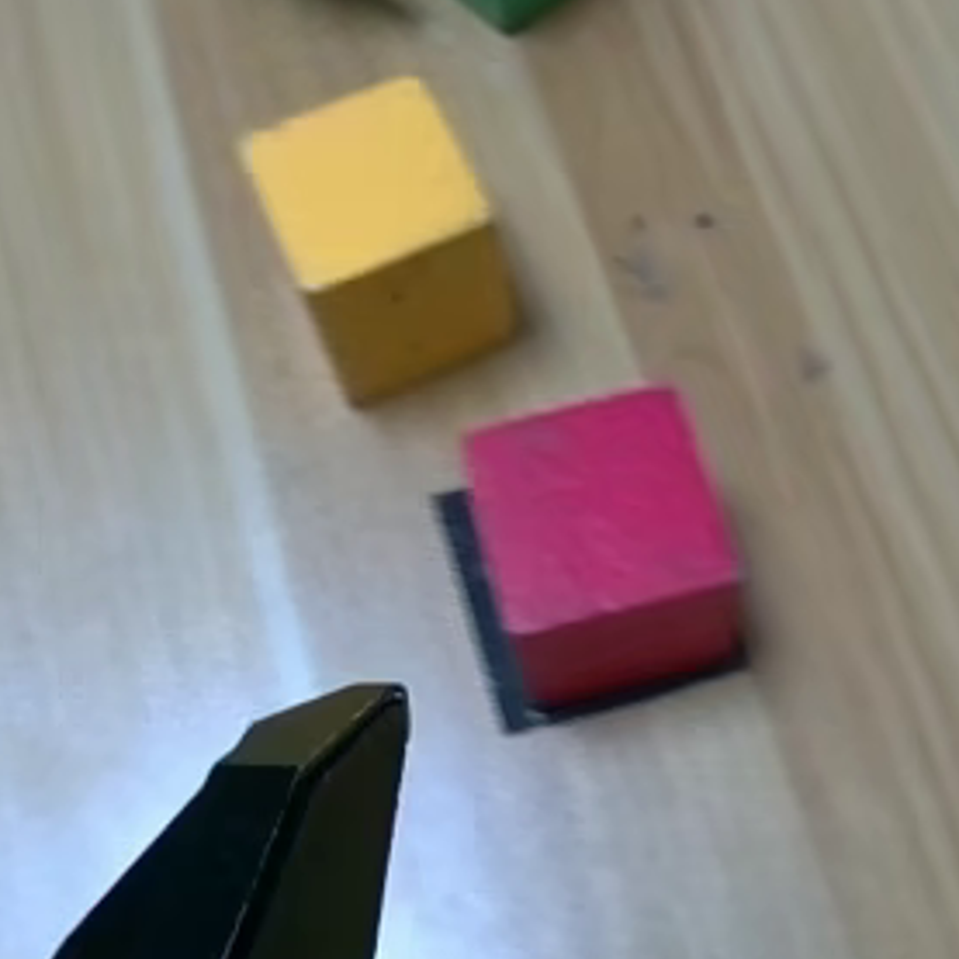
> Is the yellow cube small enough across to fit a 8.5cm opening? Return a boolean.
True
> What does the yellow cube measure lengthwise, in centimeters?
5.4cm.
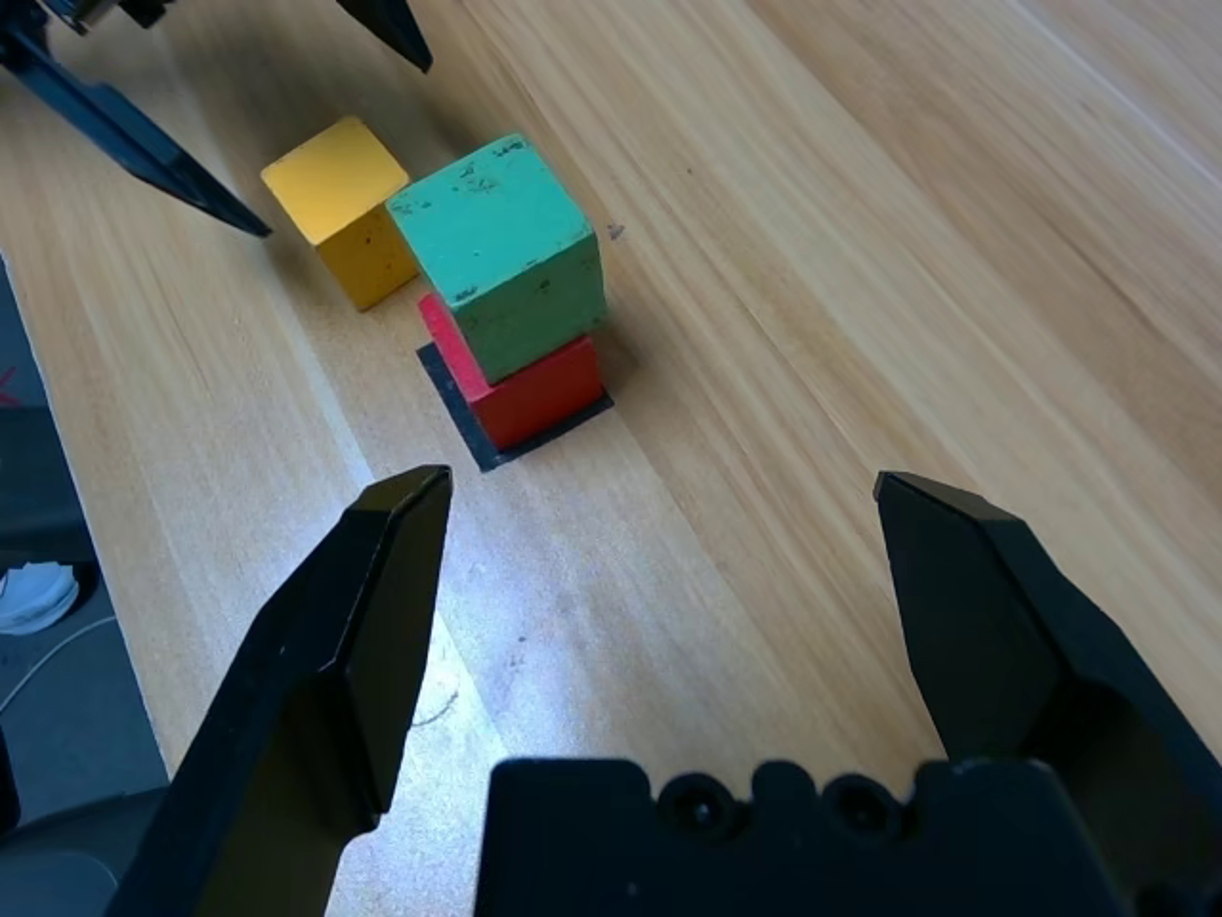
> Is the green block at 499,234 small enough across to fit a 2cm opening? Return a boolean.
False
